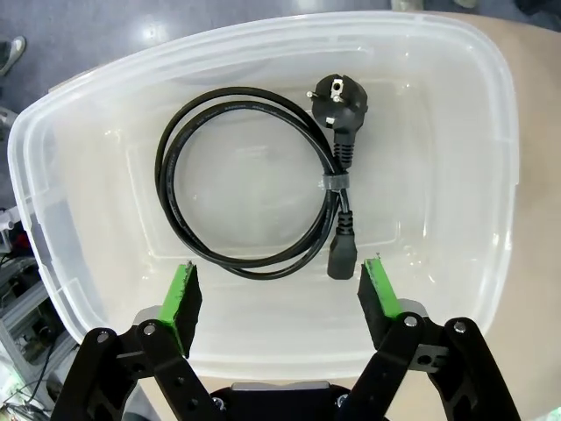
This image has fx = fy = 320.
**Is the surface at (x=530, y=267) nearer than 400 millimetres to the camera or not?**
Yep

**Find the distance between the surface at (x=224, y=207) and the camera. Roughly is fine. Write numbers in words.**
Two hundred seventy-six millimetres

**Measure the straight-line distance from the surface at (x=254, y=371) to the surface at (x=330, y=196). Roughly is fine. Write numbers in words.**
One hundred forty-one millimetres

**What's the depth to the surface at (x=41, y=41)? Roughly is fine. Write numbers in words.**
One thousand one hundred eight millimetres

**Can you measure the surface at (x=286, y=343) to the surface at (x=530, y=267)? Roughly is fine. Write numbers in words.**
Two hundred seventy-four millimetres

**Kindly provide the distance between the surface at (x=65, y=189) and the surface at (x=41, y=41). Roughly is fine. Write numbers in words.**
One thousand six hundred eleven millimetres

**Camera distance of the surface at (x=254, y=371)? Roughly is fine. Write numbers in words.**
Two hundred six millimetres

